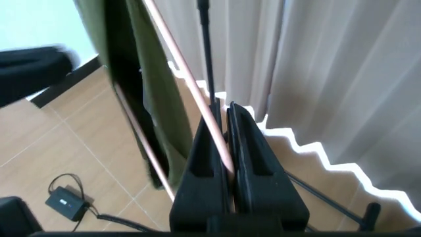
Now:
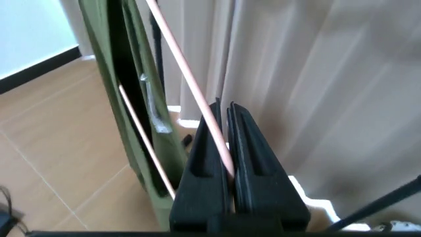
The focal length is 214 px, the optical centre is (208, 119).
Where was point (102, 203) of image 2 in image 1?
[158, 191]
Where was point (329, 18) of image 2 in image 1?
out of view
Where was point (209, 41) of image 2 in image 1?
[258, 21]
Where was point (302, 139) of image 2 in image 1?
[369, 124]
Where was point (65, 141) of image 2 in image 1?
[120, 133]
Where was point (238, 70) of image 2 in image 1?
[292, 50]
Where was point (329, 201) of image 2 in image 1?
[403, 192]
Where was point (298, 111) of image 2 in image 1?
[367, 93]
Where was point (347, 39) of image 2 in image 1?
out of view
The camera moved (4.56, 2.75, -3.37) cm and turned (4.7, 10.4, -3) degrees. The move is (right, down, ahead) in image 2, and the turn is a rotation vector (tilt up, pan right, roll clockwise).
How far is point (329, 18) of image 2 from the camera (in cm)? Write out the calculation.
Same point in image 1: out of view, so can't triangulate
Depth by eye ~ 53.0 cm
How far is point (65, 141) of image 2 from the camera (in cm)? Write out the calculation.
Same point in image 1: (120, 133)
Lens distortion: small
Without the rotation = (120, 133) rotated by (-4.7, -10.4, 3) degrees = (68, 147)
Shift in y = 147 - 141 = 6 px, too small to triangulate
Depth by eye ~ 125.5 cm
